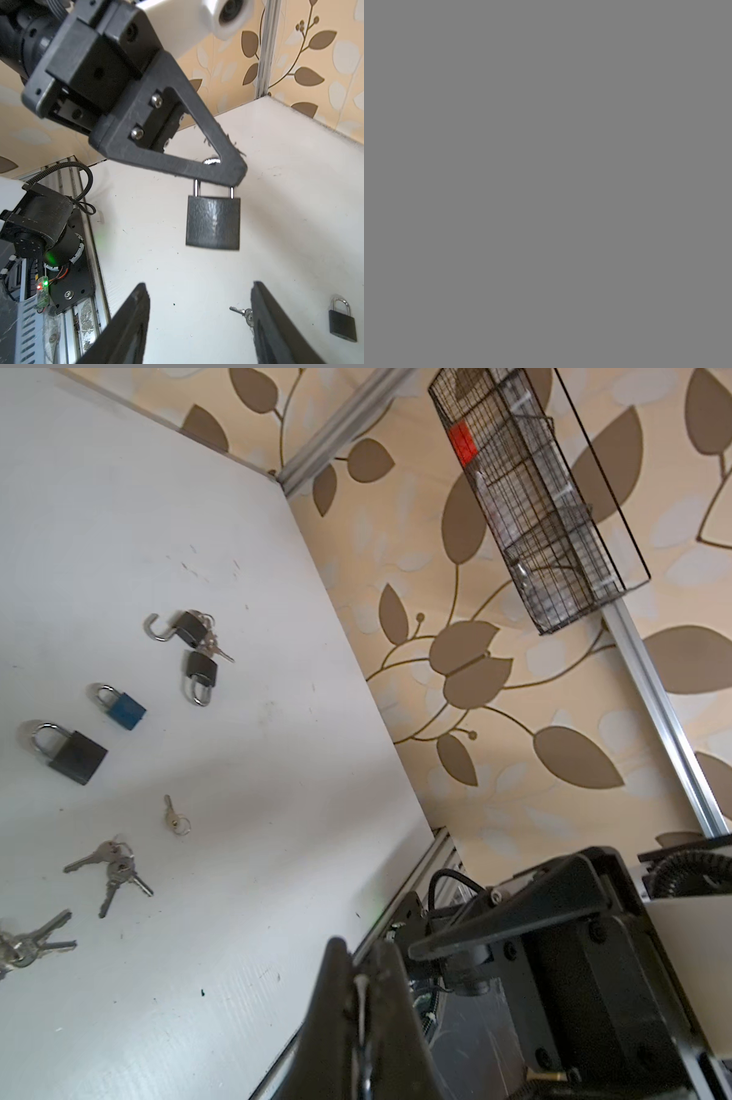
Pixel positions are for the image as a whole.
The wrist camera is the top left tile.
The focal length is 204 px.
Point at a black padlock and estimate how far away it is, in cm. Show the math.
Pixel: (212, 221)
Edge pixels: (187, 213), (240, 216)
Size in the image = sqrt((240 - 187)**2 + (216 - 213)**2) = 53 px
Physical size ~ 3.0 cm
Depth = focal length * physical size / size in the image = 204 * 3.0 / 53 = 11.5 cm
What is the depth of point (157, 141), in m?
0.138
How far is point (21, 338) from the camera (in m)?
0.312
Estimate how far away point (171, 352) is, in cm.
29.3
